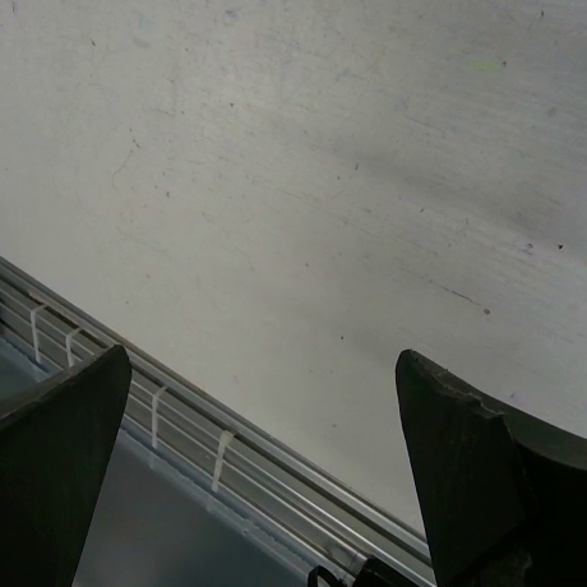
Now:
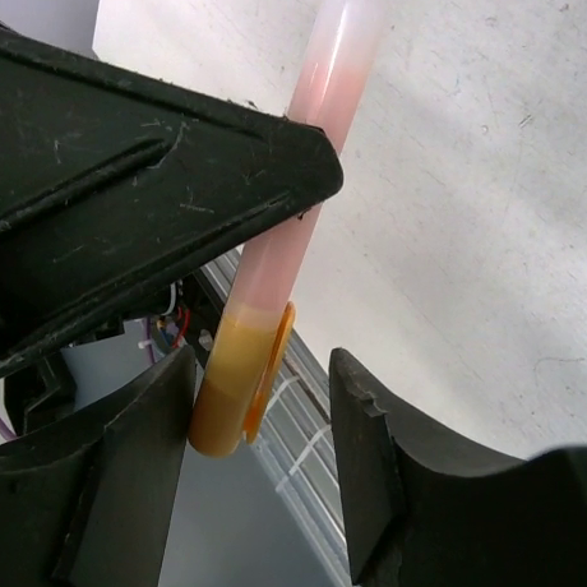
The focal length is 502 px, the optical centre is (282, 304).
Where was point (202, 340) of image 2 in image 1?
out of view
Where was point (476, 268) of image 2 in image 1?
[54, 135]
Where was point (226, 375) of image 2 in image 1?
moved
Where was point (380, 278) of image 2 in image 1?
[23, 181]
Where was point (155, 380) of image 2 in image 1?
on the gripper
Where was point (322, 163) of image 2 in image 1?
moved
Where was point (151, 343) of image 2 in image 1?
out of view
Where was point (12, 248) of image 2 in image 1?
out of view
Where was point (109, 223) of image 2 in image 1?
out of view
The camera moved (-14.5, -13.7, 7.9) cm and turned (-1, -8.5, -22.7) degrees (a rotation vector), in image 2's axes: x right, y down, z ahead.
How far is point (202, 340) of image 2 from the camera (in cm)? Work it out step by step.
Same point in image 1: out of view, so can't triangulate
Estimated depth ~ 45.7 cm
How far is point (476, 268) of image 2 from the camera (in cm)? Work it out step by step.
Same point in image 1: (54, 135)
Lens distortion: small
Without the rotation = (54, 135) rotated by (1, 8.5, 22.7) degrees = (215, 75)
Disparity in x = 215 - 476 = -261 px
Pixels from centre = 215 - 282 = -67 px
Depth = (focal length * move right - pixels from centre * move ahead) / disparity = (502 * (-14.5) - (-67) * 7.9) / (-261) = (-7279 - (-529.3)) / (-261) = -6749.7 / (-261) = 25.9 cm
